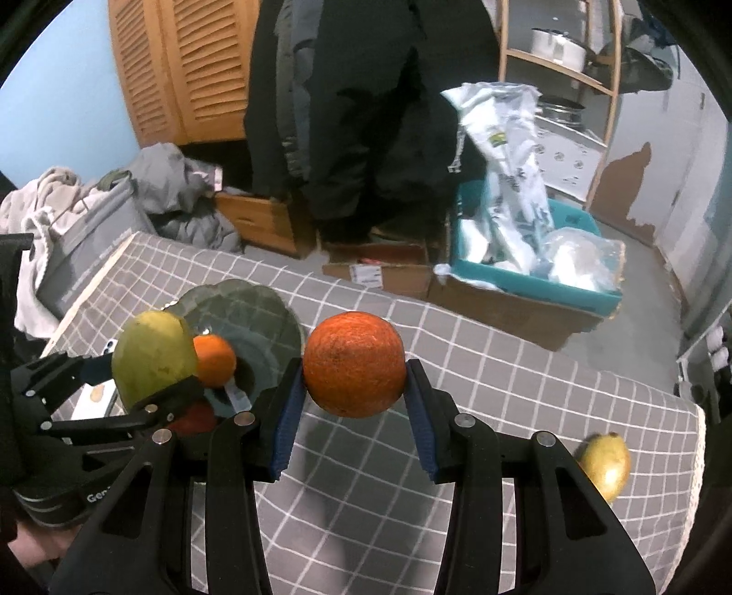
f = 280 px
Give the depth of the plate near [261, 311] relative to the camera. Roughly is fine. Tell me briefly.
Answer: Roughly 35 centimeters.
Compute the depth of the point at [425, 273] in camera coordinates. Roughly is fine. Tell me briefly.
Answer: Looks like 68 centimeters.
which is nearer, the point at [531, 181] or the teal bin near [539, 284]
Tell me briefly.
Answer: The nearer one is the teal bin near [539, 284].
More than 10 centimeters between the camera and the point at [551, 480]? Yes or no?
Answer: no
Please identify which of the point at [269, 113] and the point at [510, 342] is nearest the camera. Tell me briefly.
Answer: The point at [510, 342], it seems.
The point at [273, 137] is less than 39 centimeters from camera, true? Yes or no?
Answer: no
